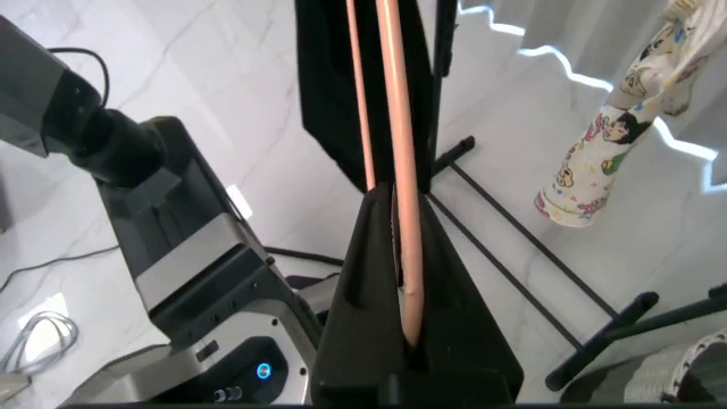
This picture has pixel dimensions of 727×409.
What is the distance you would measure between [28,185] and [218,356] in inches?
66.39

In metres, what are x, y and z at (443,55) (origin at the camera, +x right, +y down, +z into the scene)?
(0.194, -0.350, 0.864)

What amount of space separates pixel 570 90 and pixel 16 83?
61.46 inches

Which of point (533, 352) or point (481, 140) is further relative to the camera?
point (481, 140)

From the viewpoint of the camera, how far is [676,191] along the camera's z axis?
1176mm

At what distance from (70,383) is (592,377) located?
150.0 centimetres

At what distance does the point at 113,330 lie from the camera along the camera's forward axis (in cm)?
119.8

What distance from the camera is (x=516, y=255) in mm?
1178

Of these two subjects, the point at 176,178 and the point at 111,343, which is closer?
the point at 176,178

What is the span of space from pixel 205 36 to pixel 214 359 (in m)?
1.775

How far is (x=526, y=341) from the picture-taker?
1063 millimetres

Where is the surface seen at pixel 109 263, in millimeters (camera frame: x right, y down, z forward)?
(-892, 207, 1304)

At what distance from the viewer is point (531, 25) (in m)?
1.393

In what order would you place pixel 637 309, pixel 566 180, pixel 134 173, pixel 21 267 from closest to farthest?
pixel 134 173
pixel 566 180
pixel 637 309
pixel 21 267

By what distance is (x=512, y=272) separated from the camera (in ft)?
3.792

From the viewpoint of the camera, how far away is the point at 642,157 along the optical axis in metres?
1.241

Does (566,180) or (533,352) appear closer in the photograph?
(566,180)

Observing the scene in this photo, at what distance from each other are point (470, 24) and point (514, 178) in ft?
2.538

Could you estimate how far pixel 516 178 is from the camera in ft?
4.231

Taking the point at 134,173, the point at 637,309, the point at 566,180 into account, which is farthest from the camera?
the point at 637,309

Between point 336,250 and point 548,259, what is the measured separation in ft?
2.205

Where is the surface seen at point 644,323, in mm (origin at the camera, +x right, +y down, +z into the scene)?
(648, 271, 834)

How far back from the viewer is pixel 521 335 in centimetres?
107.0
